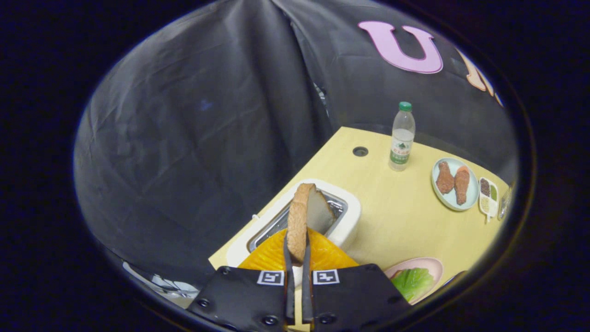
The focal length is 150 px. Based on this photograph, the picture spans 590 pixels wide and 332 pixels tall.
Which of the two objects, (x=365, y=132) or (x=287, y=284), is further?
(x=365, y=132)

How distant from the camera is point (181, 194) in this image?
45.3cm

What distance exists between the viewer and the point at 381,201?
0.330 meters

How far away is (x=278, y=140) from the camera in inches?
25.42

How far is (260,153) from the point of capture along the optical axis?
0.606 m

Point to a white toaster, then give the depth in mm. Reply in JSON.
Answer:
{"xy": [348, 221], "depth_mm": 168}

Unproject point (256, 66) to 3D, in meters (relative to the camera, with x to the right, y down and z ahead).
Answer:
(-0.154, -0.442, 0.406)

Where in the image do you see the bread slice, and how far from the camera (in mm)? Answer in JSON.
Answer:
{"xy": [299, 221], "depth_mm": 115}

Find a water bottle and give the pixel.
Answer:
(402, 137)

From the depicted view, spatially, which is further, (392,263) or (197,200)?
(197,200)

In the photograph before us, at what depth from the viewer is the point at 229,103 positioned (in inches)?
17.30

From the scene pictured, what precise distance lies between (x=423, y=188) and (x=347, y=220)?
1.030 feet

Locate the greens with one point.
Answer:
[411, 282]

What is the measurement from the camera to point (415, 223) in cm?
25.1

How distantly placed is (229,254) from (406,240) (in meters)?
0.341

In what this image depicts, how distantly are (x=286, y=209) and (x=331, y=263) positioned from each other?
0.471 feet

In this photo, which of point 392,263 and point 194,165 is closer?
point 392,263

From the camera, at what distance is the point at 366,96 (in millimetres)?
483

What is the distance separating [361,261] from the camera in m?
0.235

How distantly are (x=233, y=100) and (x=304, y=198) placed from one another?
498 millimetres

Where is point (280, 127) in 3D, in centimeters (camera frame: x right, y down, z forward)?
(-8.0, -21.9, 62.1)
